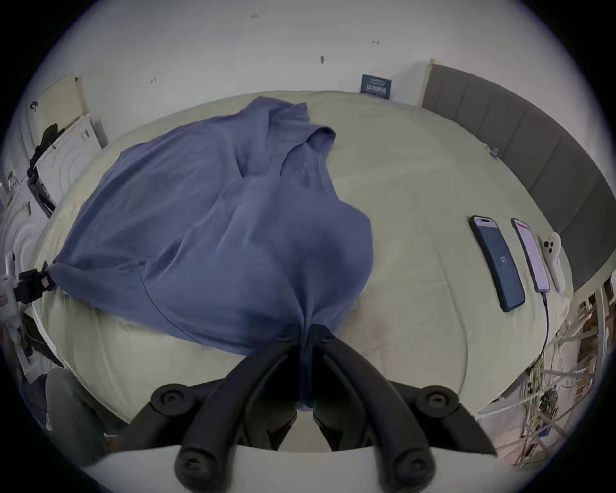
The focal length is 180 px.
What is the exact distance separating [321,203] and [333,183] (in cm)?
6.2

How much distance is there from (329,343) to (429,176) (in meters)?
0.30

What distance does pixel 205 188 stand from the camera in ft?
0.65

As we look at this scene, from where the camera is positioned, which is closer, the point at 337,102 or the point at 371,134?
the point at 371,134

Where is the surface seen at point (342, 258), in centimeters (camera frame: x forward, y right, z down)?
(14.8, 2.8, 1.0)

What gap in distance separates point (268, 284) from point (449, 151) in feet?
1.60

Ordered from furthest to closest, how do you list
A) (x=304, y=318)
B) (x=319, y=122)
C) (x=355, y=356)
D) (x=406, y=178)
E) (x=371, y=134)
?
1. (x=319, y=122)
2. (x=371, y=134)
3. (x=406, y=178)
4. (x=304, y=318)
5. (x=355, y=356)

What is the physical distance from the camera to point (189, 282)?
128 mm

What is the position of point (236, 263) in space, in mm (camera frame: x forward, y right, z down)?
(136, -56, 13)

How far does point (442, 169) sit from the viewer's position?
0.860ft

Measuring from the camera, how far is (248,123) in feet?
0.97

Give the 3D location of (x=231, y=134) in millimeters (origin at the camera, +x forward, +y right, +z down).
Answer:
(274, -141, -206)

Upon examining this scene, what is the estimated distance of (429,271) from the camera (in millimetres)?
157

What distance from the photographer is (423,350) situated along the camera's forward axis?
0.12 m

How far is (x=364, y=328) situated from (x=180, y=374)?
156 mm

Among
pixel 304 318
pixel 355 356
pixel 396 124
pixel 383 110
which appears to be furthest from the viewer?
pixel 383 110

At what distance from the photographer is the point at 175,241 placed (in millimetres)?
152

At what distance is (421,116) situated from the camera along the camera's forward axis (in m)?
0.48

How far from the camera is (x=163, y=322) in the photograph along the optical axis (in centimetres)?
11.6

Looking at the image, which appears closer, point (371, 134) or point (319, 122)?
point (371, 134)

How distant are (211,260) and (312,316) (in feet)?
0.30

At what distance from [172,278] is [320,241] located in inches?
5.33
